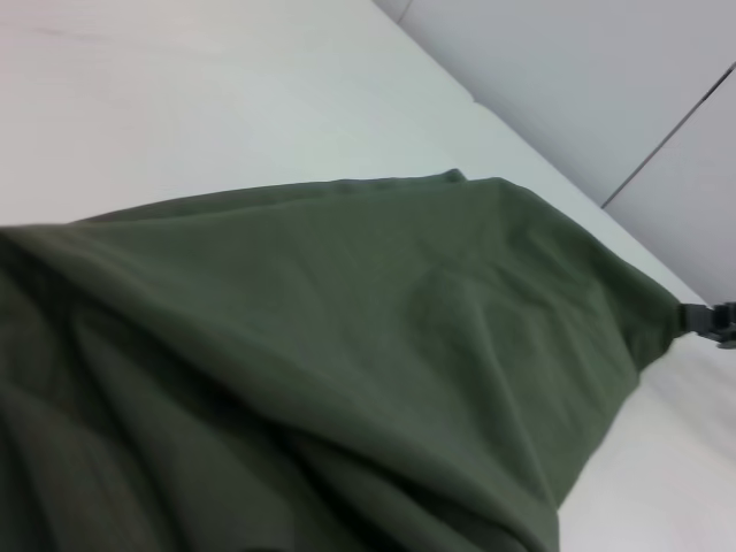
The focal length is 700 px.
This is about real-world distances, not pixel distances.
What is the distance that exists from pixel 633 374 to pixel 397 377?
10.06 inches

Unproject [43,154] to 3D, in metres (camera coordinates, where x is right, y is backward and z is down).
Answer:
(-0.149, -0.333, -0.059)

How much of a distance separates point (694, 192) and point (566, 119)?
0.594ft

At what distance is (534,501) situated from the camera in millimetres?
328

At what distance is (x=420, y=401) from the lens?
1.091ft

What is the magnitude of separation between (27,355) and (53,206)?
3.65 inches

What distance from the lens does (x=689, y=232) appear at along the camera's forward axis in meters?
0.855

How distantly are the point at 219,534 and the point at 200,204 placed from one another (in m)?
0.188

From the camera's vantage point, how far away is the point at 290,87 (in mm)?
579

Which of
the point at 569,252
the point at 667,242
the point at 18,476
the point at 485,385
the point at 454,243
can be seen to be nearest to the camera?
the point at 18,476

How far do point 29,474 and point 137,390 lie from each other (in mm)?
44

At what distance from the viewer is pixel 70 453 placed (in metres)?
0.221

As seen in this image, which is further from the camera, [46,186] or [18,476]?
[46,186]

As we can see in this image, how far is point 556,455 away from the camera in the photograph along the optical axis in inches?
14.88

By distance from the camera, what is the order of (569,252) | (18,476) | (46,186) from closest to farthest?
(18,476) → (46,186) → (569,252)

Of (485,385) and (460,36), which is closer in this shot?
(485,385)

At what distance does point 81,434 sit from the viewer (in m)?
0.229

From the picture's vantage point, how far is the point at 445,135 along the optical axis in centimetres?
72.7

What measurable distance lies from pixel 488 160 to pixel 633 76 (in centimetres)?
25.9

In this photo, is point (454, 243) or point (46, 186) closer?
point (46, 186)

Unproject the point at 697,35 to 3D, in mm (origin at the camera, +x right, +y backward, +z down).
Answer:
(390, -818, -285)

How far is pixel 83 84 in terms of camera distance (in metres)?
0.401

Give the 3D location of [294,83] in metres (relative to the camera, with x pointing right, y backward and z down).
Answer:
(-0.055, -0.592, -0.166)
